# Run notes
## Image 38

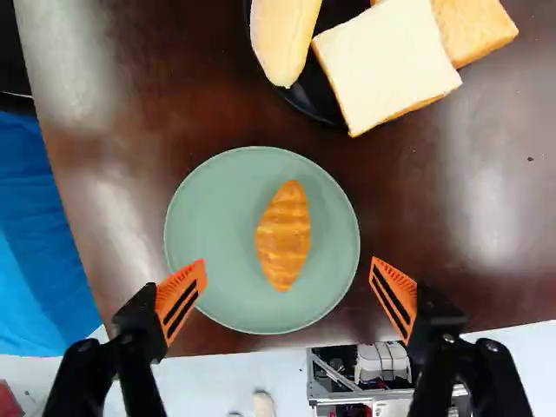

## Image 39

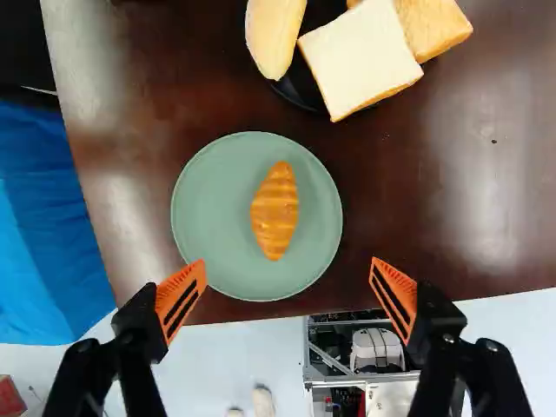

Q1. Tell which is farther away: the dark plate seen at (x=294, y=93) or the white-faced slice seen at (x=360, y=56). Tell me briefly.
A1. The dark plate, I'd say.

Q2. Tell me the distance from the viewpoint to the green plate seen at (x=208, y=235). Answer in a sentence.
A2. I'd say 0.324 m.

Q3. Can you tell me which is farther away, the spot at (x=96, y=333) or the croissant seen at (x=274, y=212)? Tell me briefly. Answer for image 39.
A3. The spot at (x=96, y=333).

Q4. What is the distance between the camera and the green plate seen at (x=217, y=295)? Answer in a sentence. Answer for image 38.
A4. That's 0.292 m.

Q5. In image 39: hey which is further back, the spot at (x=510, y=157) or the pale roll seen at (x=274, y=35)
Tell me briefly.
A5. the spot at (x=510, y=157)

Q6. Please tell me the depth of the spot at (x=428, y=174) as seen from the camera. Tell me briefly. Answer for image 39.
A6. Close to 0.295 m.

